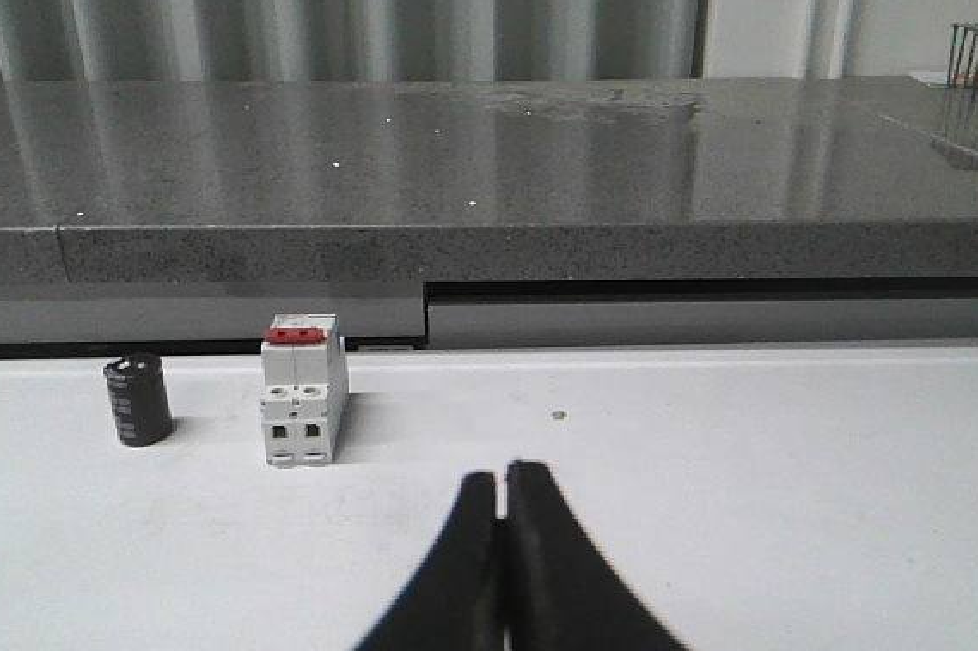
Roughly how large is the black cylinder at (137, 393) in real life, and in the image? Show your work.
True size: about 5.1 cm
Edges: (129, 354), (149, 443)
Size in pixels = sqrt((149 - 129)^2 + (443 - 354)^2) = 91 px
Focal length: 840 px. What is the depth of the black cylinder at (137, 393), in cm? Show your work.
Distance = focal length * true size / size in pixels = 840 * 5.1 / 91 = 47.1 cm
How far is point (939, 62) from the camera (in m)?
1.07
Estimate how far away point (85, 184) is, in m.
0.62
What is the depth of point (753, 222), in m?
0.55
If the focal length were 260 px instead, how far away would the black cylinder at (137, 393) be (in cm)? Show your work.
Distance = focal length * true size / size in pixels = 260 * 5.1 / 91 = 14.6 cm
